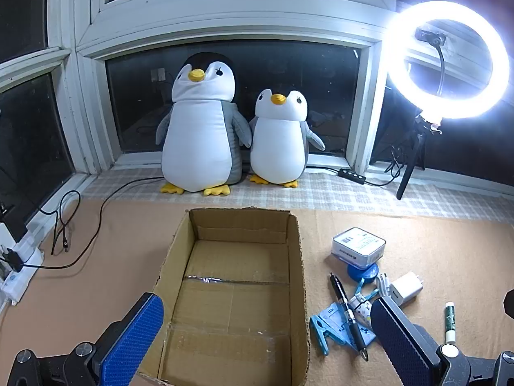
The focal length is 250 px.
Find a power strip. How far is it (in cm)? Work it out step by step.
Position in the image: (346, 171)
Opposite edges: (338, 170), (365, 180)
Span in the image = √((365 − 338)² + (180 − 170)²) = 29 px
Actual span ≈ 7.0 cm
Depth = focal length × actual span / span in the image = 250 × 7.0 / 29 = 60.3 cm
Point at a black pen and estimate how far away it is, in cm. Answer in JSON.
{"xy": [353, 327], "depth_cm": 28.1}
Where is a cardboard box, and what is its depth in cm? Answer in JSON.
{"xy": [233, 338], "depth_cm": 27.8}
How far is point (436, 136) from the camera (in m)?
0.558
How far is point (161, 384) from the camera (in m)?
0.187
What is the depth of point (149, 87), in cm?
51.4
